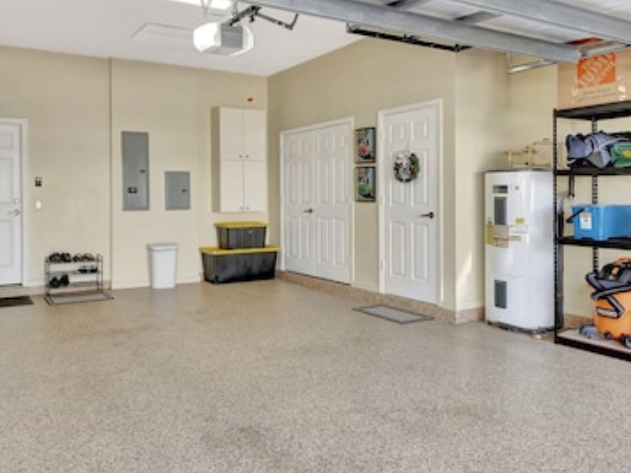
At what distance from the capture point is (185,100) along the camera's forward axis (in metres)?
7.63

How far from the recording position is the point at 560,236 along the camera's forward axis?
5.24 metres

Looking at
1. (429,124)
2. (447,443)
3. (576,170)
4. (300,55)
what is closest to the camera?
(447,443)

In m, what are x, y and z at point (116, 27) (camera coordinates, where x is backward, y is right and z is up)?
(-5.64, -2.05, 2.15)

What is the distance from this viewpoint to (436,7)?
12.9 feet

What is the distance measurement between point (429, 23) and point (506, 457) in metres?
2.75

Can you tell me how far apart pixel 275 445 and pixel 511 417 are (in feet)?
4.49

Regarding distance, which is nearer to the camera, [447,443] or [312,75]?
[447,443]

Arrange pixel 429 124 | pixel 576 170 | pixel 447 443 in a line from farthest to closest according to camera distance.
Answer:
pixel 429 124 > pixel 576 170 > pixel 447 443

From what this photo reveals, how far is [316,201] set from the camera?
755 centimetres

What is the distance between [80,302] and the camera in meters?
6.35

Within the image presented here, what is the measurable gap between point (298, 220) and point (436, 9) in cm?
429

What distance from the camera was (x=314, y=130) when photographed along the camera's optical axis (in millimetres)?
7475

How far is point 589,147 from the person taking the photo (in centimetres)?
484

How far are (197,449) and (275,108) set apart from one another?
20.0ft

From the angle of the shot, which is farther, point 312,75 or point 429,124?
point 312,75

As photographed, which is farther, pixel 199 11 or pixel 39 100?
pixel 39 100

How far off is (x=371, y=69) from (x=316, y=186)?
1.70m

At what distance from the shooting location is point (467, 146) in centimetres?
574

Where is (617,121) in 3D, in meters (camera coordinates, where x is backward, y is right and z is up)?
(-5.43, 2.63, 1.03)

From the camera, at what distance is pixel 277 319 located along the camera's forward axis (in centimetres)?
576

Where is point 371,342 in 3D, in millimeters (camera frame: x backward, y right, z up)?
(-4988, 439, -870)

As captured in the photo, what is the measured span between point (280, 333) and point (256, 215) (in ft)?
11.3
